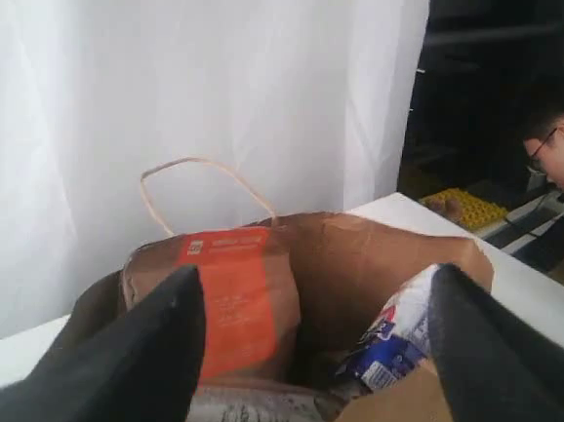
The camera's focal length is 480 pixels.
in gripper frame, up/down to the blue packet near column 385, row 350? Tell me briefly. 12.1 centimetres down in the tool frame.
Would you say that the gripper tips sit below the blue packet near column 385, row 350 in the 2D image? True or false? False.
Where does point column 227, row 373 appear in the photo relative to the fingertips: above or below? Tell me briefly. In the photo, point column 227, row 373 is below the fingertips.
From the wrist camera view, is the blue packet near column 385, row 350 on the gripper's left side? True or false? False.
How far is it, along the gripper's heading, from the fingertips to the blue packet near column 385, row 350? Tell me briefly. Around 12.2 centimetres to go.
